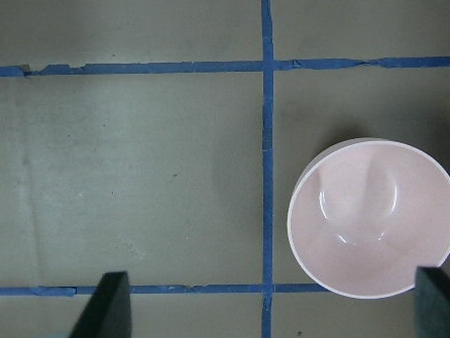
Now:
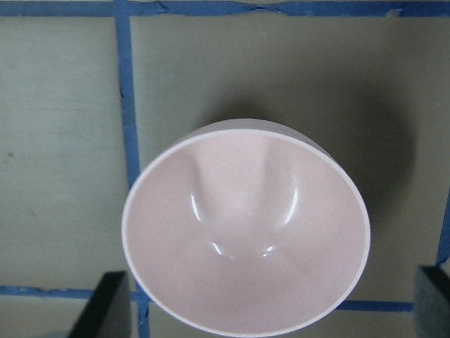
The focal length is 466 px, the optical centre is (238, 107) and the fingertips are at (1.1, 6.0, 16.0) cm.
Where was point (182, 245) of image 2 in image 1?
[312, 237]
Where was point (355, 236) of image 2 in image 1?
[446, 220]
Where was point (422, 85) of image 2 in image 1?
out of view
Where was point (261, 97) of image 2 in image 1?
[365, 125]
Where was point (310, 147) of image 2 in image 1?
[413, 153]
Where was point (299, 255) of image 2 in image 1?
[397, 242]
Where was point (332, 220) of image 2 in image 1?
[424, 212]
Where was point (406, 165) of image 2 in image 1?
out of view
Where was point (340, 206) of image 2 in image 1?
[432, 199]
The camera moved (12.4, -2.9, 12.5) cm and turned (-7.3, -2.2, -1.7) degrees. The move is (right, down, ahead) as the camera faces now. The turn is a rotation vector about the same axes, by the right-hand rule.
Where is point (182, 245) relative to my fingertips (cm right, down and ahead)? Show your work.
In image 1: (312, 237)
Lens distortion: small
Corrected for the turn = (312, 237) rotated by (7.3, 2.2, 1.7) degrees = (325, 178)
Parallax in x = 325 - 182 = 143 px
Pixels from centre = 325 - 238 = 87 px
Depth = (focal length · move right - pixels from centre · move ahead) / parallax = (466 · 12.4 - 87 · 12.5) / 143 = (5778.4 - 1087.5) / 143 = 4690.9 / 143 = 32.8 cm
Right of the camera = (x - centre x) · depth / focal length = (182 - 238) · 32.8 / 466 = -3.9 cm
Down from the camera = (y - centre y) · depth / focal length = (245 - 107) · 32.8 / 466 = 9.7 cm
Offset = (right, down, depth) - fingertips = (-3.9, 9.7, 32.8) - (1.1, 6.0, 16.0) = (-5.0, 3.7, 16.8) cm
If I closed now, would that point be between the fingertips? no
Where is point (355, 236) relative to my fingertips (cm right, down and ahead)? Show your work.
In image 1: (446, 220)
Lens distortion: small
Corrected for the turn = (446, 220) rotated by (7.3, 2.2, 1.7) degrees = (460, 166)
Parallax in x = 460 - 355 = 105 px
Pixels from centre = 460 - 238 = 222 px
Depth = (focal length · move right - pixels from centre · move ahead) / parallax = (466 · 12.4 - 222 · 12.5) / 105 = (5778.4 - 2775) / 105 = 3003.4 / 105 = 28.6 cm
Right of the camera = (x - centre x) · depth / focal length = (355 - 238) · 28.6 / 466 = 7.2 cm
Down from the camera = (y - centre y) · depth / focal length = (236 - 107) · 28.6 / 466 = 7.9 cm
Offset = (right, down, depth) - fingertips = (7.2, 7.9, 28.6) - (1.1, 6.0, 16.0) = (6.1, 1.9, 12.6) cm
If I closed now, would that point be between the fingertips? no
